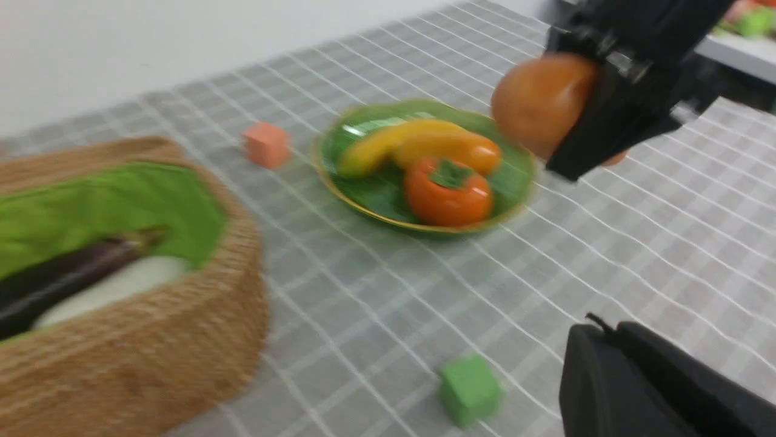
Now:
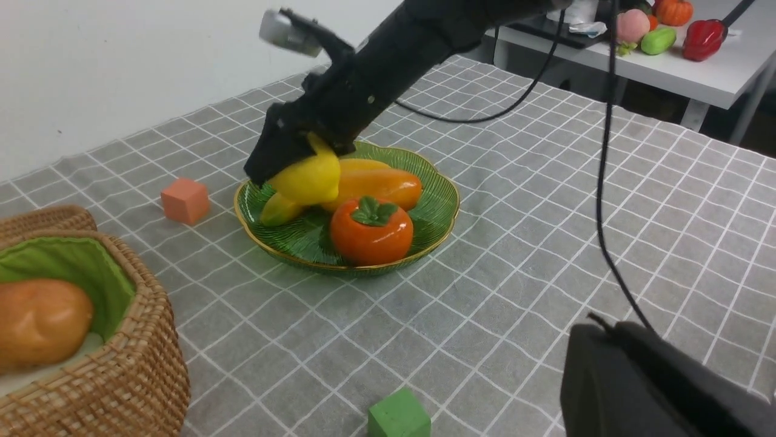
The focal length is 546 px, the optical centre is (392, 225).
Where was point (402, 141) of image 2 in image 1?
[479, 106]
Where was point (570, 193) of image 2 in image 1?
[656, 179]
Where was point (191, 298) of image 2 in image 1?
[269, 238]
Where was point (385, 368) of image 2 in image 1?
[455, 332]
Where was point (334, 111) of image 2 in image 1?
moved
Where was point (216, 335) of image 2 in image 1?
[290, 277]
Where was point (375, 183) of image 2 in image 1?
[452, 146]
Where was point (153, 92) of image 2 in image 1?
[239, 34]
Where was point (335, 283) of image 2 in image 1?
[407, 242]
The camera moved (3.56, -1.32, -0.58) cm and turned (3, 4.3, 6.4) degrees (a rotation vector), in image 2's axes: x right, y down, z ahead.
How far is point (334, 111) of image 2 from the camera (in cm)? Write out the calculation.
Same point in image 1: it moved, so can't triangulate
Depth by eye ~ 49.4 cm
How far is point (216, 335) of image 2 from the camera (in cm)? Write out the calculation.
Same point in image 1: (290, 277)
Lens distortion: small
With the camera's turn undone = (290, 277) rotated by (-3, -4.3, -6.4) degrees = (254, 321)
Disparity in x = 254 - 216 = 38 px
Pixels from centre = 254 - 392 = -138 px
Depth = (focal length * move right - pixels from centre * move ahead) / disparity = (546 * 3.56 - (-138) * (-0.58)) / 38 = (1943.76 - 80.04) / 38 = 1863.72 / 38 = 49.0 cm
